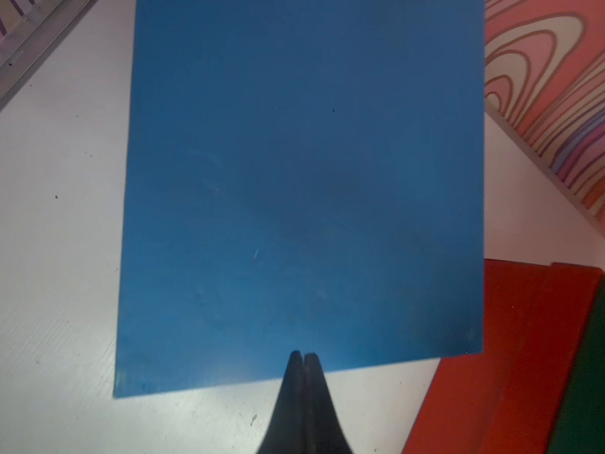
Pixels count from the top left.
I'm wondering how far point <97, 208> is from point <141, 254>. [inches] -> Approx. 5.4 inches.
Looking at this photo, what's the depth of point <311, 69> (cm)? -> Approx. 16.2 centimeters.
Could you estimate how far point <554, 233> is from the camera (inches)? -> Approx. 16.0 inches.
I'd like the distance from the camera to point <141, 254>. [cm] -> Approx. 13.8 centimeters.
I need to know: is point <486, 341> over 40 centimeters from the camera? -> No.
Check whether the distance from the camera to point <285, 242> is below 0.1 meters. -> No.
